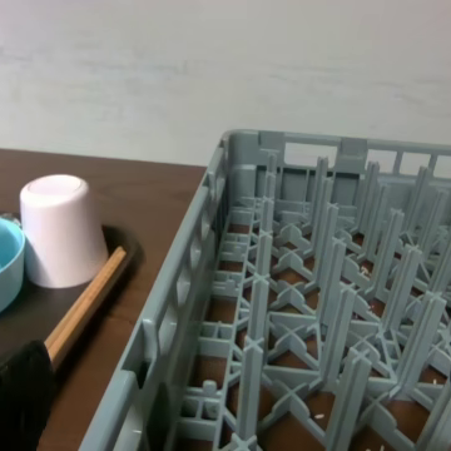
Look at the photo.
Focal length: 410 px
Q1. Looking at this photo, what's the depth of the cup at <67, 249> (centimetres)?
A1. 34.6

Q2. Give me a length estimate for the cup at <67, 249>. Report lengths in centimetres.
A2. 9.9

